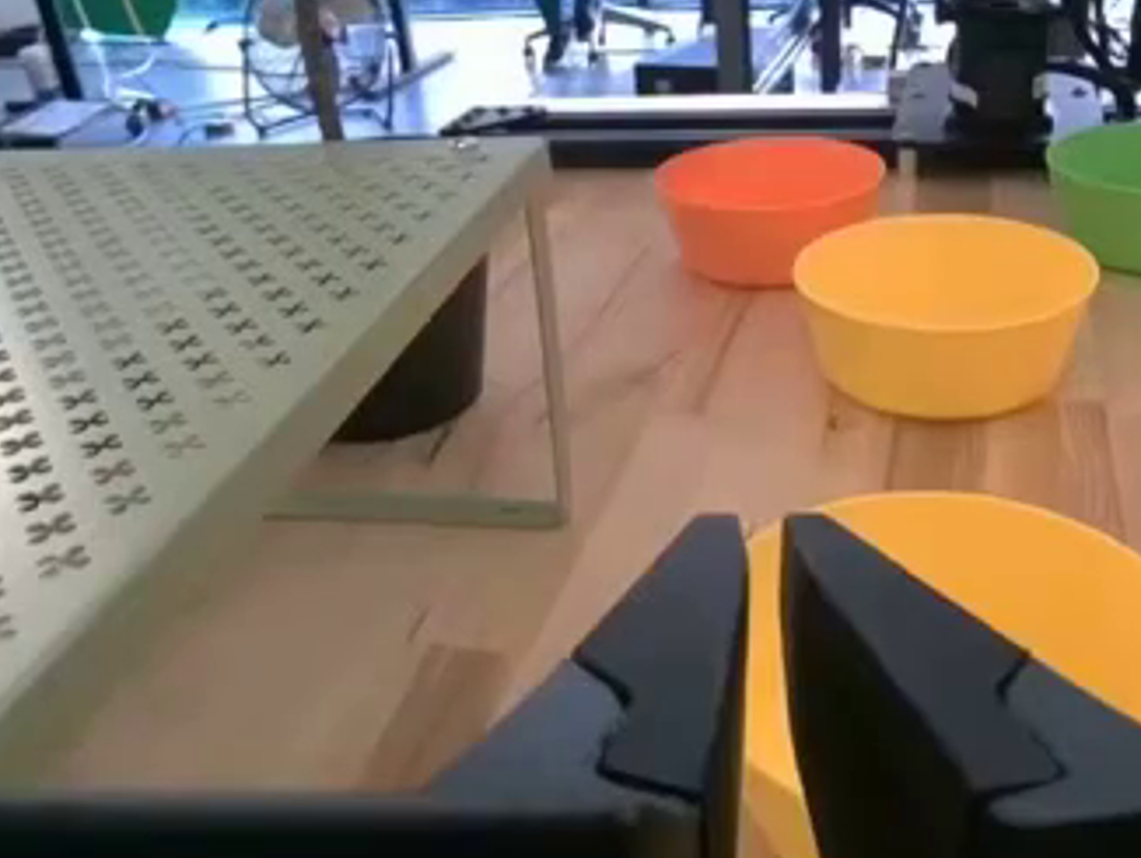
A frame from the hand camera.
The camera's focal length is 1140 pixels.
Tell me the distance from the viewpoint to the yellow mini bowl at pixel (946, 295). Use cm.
It's roughly 50.7 centimeters from the lens.
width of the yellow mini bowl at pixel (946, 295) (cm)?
Around 10.0 centimeters across.
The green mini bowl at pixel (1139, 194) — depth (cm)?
The depth is 52.4 centimeters.
